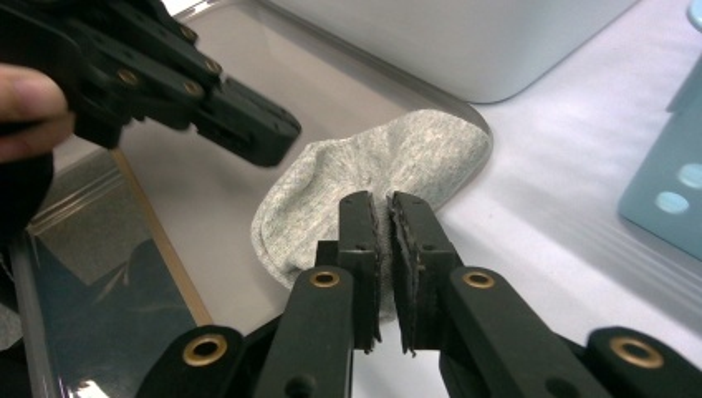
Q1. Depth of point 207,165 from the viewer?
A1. 21 cm

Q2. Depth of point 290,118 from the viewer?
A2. 16 cm

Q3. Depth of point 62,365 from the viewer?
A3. 15 cm

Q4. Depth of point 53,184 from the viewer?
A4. 22 cm

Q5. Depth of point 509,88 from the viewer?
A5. 20 cm

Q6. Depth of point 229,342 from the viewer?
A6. 6 cm

